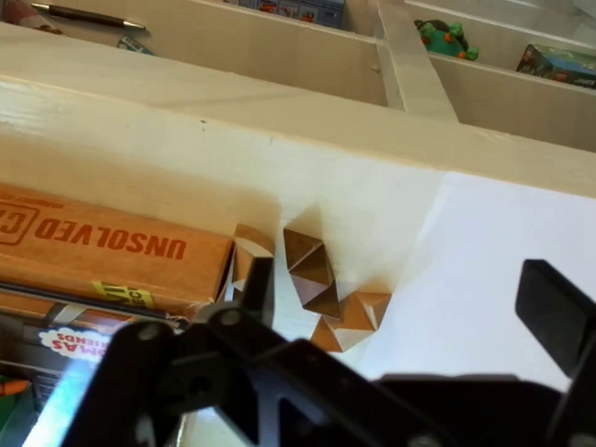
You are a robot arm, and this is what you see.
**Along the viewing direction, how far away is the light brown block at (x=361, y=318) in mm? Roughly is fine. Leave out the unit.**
293

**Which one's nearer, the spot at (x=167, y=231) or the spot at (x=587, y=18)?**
spot at (x=167, y=231)

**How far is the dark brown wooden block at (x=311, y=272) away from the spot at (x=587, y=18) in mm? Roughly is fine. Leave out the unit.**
1063

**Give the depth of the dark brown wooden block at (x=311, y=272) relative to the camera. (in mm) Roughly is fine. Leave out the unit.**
266

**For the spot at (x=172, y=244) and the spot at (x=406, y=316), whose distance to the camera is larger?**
spot at (x=406, y=316)

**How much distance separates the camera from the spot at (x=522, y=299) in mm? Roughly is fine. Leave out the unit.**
155

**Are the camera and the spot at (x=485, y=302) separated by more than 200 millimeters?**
Yes.

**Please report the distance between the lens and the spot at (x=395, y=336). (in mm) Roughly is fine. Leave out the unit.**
324

